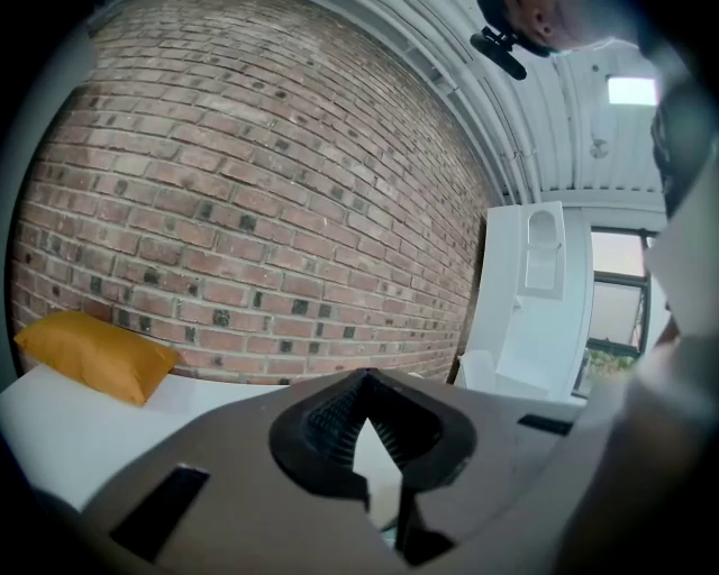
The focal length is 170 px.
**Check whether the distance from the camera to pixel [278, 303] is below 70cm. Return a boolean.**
True

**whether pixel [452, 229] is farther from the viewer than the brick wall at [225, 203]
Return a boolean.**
True

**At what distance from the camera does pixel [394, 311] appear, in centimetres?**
Roughly 65.4cm.

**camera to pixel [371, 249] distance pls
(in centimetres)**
Roughly 55.6cm.

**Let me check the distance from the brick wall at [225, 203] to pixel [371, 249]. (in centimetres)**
Roughly 43.3cm.

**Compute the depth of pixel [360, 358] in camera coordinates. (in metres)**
Roughly 0.581m.

